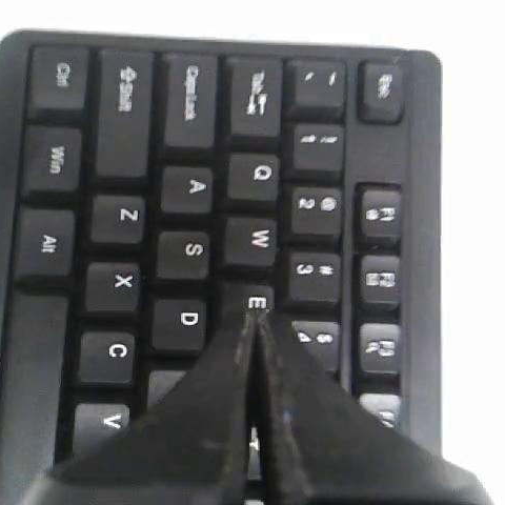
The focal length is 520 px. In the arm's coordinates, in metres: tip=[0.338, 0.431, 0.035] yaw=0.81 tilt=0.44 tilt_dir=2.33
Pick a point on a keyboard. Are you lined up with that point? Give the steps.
Keyboard: pixel (124, 159)
Where the gripper would land: (249, 359)
Gap right in the picture ≈ -0.038 m
Gap up in the picture ≈ 0.055 m
Picture right, in the arm's axes = (cos(yaw), sin(yaw)) = (cos(0.81), sin(0.81)) = (0.689, 0.724)
Picture up, in the arm's axes = (-sin(yaw), cos(yaw)) = (-0.724, 0.689)
Move = gap right × picture right + gap up × picture up = -0.038 × (0.689, 0.724) + 0.055 × (-0.724, 0.689) = (-0.066, 0.010) m
Target = tip + move = (0.338, 0.431) + (-0.066, 0.010) = (0.272, 0.441) m
Distance to move = √((-0.066)² + 0.010²) = 0.067 m
Lined up (within 0.02 m)? 0.067 ≥ 0.02, so no
